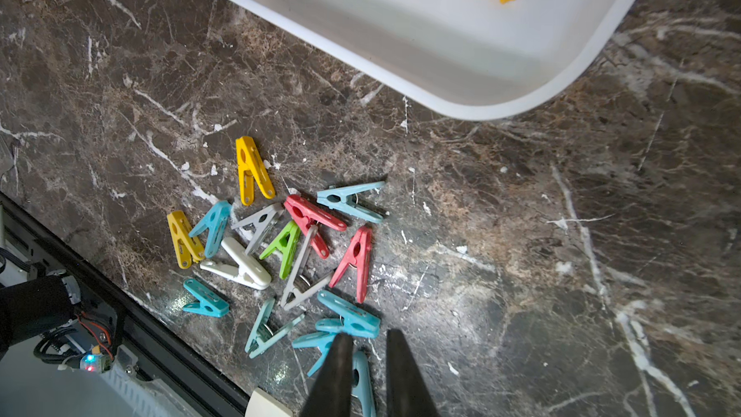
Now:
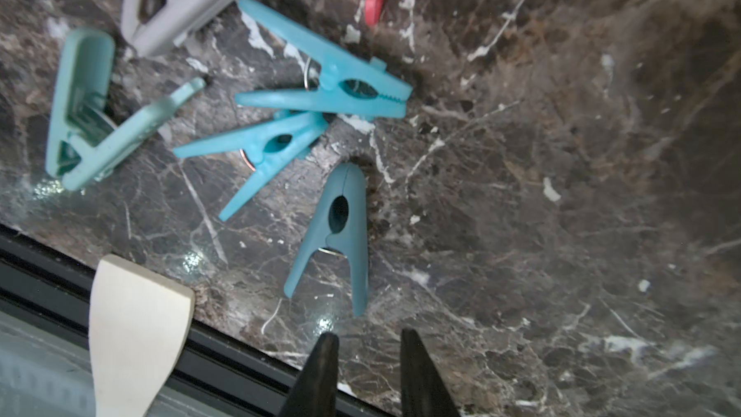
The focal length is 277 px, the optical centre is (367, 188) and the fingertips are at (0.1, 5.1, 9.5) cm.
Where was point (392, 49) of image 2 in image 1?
[372, 305]
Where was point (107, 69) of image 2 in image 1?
[271, 309]
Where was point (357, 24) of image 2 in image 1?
[358, 297]
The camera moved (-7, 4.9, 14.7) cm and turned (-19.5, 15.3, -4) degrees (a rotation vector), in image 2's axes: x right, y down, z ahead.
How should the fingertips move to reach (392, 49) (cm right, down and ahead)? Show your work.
In image 1: (372, 305)
Lens distortion: small, but non-square pixels can throw off triangulation
Depth: about 8.8 cm
Right of the camera: about 0.8 cm
Down from the camera: about -4.1 cm
Offset = (right, down, depth) - fingertips = (0.8, -4.1, 8.8) - (0.1, 5.1, 9.5) = (0.7, -9.2, -0.7) cm
Between the fingers? no
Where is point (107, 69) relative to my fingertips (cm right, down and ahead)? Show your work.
In image 1: (271, 309)
Lens distortion: small, but non-square pixels can throw off triangulation
Depth: about 10.0 cm
Right of the camera: about -9.4 cm
Down from the camera: about -4.0 cm
Offset = (right, down, depth) - fingertips = (-9.4, -4.0, 10.0) - (0.1, 5.1, 9.5) = (-9.5, -9.1, 0.5) cm
Between the fingers? no
